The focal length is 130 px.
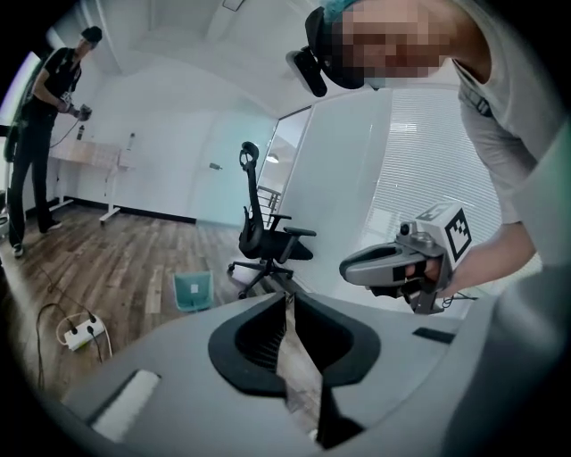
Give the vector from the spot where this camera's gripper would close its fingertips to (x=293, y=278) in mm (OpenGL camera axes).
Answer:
(71, -542, -1374)

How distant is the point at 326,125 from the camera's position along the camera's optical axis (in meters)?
1.43

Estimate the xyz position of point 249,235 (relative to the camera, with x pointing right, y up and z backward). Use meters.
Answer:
(-0.287, -0.068, -1.002)

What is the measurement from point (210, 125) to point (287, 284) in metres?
2.56

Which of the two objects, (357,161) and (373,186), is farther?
(357,161)

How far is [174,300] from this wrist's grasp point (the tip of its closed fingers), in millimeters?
1028

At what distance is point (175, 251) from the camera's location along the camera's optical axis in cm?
116.0

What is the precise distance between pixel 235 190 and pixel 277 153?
1.09m

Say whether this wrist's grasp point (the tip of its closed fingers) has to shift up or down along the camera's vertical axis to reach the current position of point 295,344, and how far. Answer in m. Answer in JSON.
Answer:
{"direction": "down", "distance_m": 0.694}

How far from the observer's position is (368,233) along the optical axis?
1.00m

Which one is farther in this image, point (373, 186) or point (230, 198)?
point (230, 198)

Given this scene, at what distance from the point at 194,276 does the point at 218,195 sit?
177.3cm

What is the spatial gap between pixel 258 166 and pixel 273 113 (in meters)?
1.13

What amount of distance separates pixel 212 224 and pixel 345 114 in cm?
259.5

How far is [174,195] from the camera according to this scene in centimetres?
172.6

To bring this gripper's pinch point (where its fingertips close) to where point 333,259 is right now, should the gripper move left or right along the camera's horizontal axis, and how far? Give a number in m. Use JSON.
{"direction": "right", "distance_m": 0.423}

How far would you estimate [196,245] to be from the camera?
4.828 feet

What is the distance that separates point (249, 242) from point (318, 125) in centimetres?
171.0

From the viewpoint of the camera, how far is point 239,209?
2460 mm

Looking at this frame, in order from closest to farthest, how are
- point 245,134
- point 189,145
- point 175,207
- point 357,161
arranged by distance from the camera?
point 357,161, point 189,145, point 175,207, point 245,134

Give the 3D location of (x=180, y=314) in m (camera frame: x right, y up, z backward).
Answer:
(-0.640, -0.533, -0.598)

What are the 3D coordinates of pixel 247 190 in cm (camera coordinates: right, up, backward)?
(-74.0, 67.1, -242.8)

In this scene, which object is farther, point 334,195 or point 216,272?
point 334,195

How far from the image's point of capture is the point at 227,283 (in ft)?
3.48

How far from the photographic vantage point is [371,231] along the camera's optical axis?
984 mm

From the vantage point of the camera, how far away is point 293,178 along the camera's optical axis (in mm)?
1727

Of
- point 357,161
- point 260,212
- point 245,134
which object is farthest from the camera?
point 245,134
